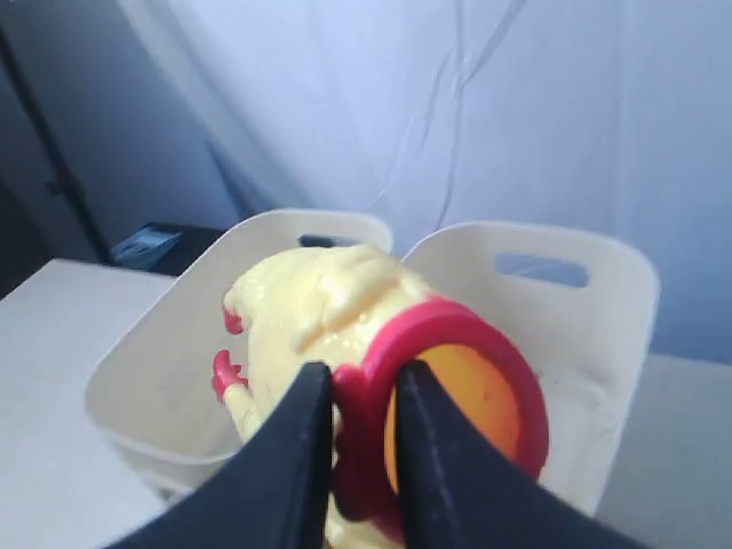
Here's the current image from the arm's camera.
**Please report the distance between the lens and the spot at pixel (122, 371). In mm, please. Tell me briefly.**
Around 446 mm.

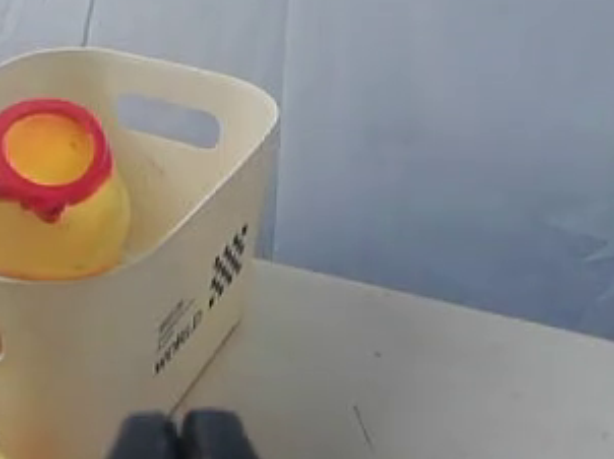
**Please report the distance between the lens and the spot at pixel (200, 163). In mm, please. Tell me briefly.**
Around 620 mm.

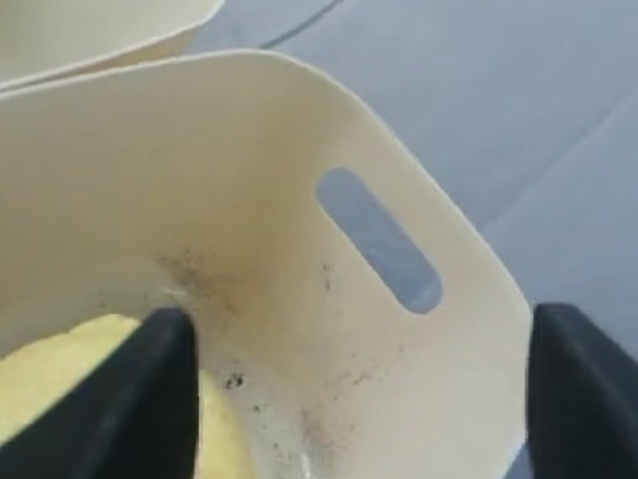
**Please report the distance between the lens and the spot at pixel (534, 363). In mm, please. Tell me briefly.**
Around 114 mm.

